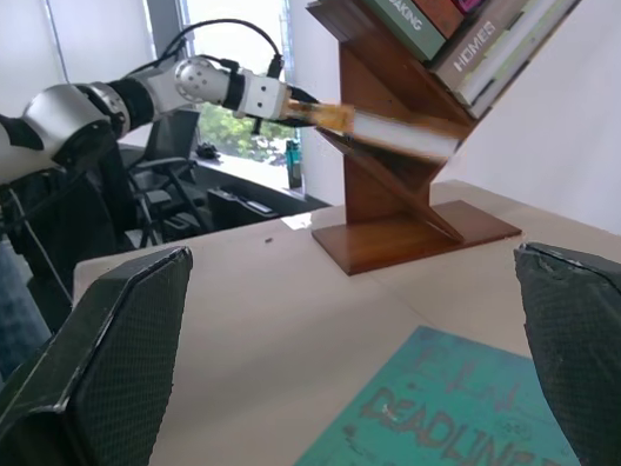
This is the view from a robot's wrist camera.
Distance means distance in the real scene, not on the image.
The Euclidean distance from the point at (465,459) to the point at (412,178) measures 39.1 cm.
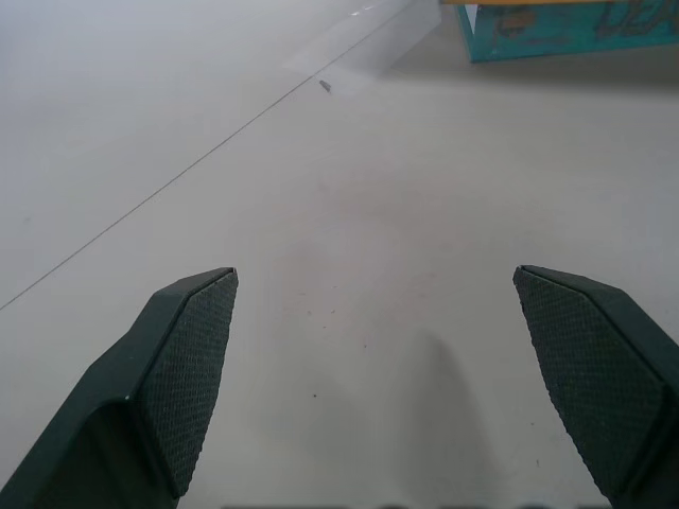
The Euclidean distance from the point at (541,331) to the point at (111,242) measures 16.3 cm.
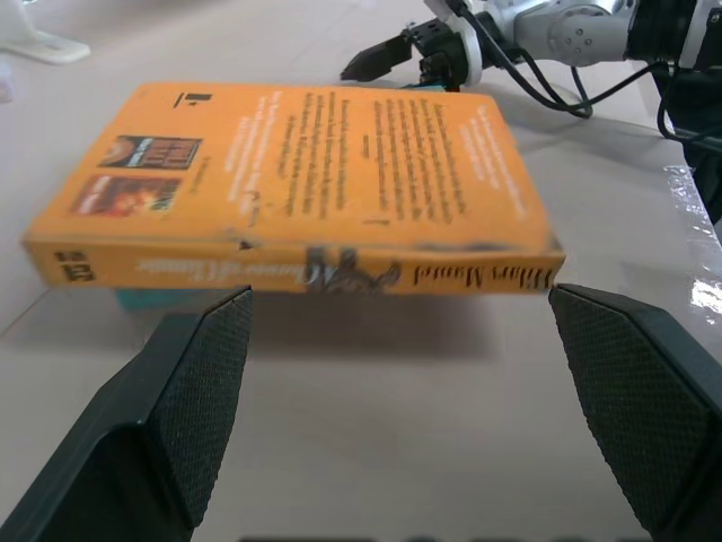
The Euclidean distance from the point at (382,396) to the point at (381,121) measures 15.4 cm.
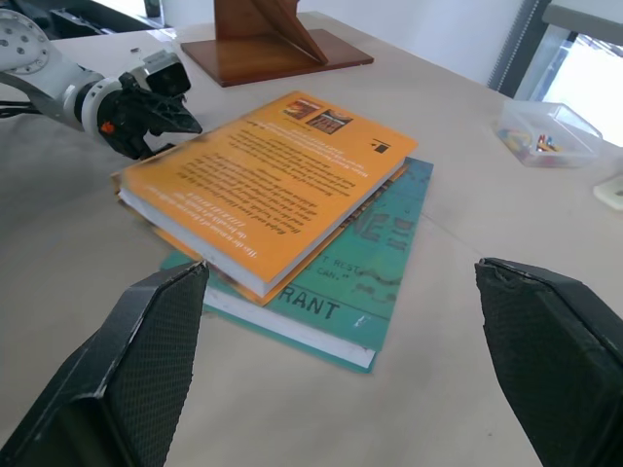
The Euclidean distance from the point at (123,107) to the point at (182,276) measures 31.9 cm.
